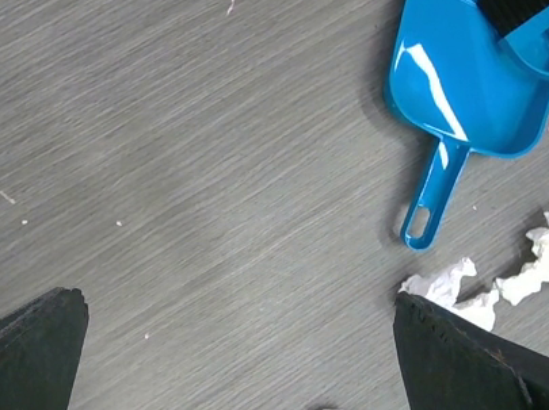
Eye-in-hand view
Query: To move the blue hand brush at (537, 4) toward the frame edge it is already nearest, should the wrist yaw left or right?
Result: left
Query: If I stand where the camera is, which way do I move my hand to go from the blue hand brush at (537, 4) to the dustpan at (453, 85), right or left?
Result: left
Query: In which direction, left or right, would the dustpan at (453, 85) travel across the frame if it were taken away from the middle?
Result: right
